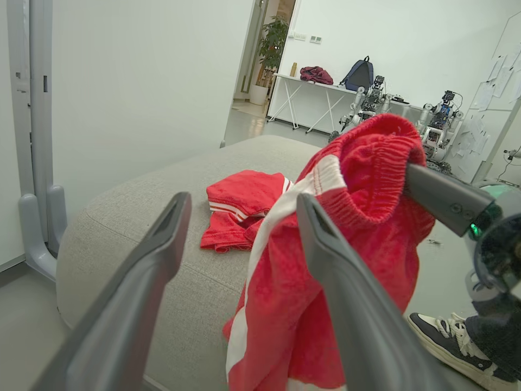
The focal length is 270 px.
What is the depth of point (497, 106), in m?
2.52
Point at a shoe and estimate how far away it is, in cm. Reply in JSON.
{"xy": [444, 337], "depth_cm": 70.1}
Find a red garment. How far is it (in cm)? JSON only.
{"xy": [243, 194], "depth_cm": 41.0}
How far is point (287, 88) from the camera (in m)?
4.23
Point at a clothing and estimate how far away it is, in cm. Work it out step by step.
Location: (313, 74)
Opposite edges: (300, 71), (330, 76)
Apparent size = √((330 - 300)² + (76 - 71)²) = 30 px
Actual size ≈ 44.2 cm
Depth = focal length · actual size / apparent size = 270 · 44.2 / 30 = 397.8 cm
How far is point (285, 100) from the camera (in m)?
4.30
